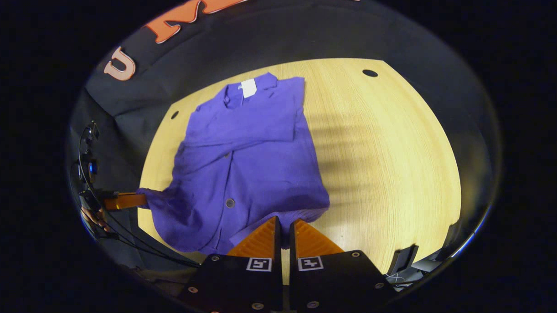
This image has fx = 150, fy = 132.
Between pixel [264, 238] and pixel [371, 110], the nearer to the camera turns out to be pixel [264, 238].
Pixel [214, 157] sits 0.315 meters from the camera.
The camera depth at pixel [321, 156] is 0.269 meters.
